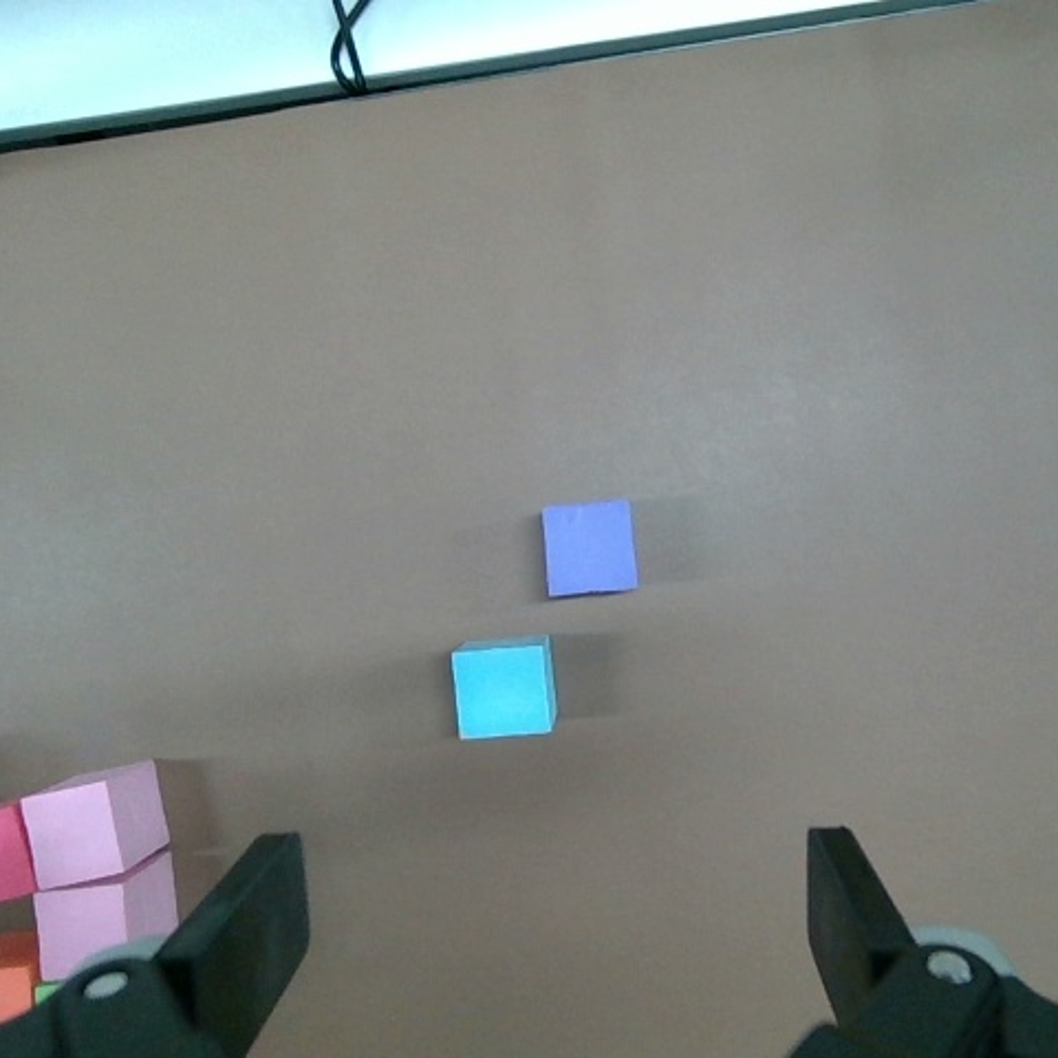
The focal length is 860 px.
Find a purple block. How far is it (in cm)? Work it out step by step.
Location: (589, 538)
Opposite edges: (544, 553), (632, 544)
Span in pixels = √((632 - 544)² + (553 - 544)²) = 88 px
Real span ≈ 5.8 cm
Distance = focal length · real span / span in pixels = 860 · 5.8 / 88 = 56.7 cm
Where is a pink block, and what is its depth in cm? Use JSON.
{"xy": [84, 920], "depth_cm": 56.1}
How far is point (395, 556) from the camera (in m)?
0.623
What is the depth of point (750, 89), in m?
0.621
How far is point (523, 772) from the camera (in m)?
0.622
